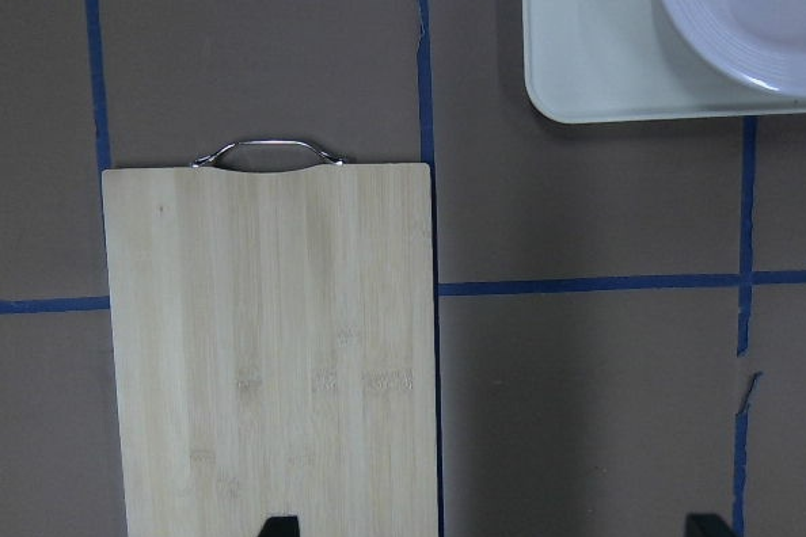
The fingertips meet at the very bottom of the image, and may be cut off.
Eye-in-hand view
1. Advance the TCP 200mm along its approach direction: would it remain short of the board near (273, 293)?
yes
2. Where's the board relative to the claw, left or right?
left
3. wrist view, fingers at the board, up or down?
up
